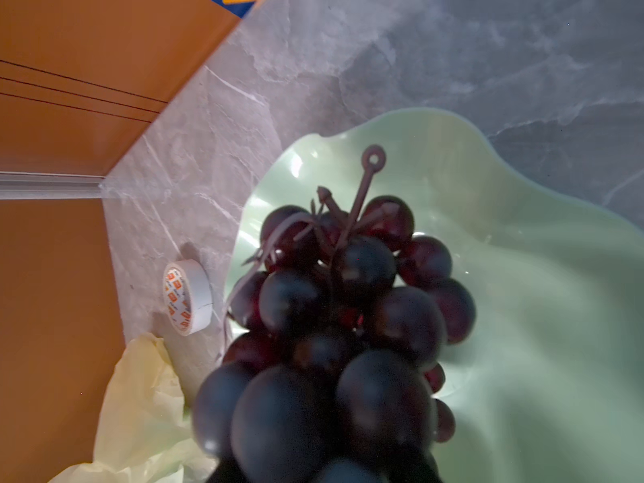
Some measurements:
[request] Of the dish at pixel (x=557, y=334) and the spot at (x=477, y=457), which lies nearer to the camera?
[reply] The dish at pixel (x=557, y=334).
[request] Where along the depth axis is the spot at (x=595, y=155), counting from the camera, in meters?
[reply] Approximately 0.117 m.
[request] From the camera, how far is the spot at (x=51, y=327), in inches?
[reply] Looks like 24.0 in.
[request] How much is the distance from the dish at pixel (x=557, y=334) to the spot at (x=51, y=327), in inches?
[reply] They're about 33.9 in apart.
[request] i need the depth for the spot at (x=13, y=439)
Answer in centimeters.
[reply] 55.6 cm from the camera.
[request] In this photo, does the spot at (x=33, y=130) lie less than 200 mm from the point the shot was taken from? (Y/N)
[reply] N
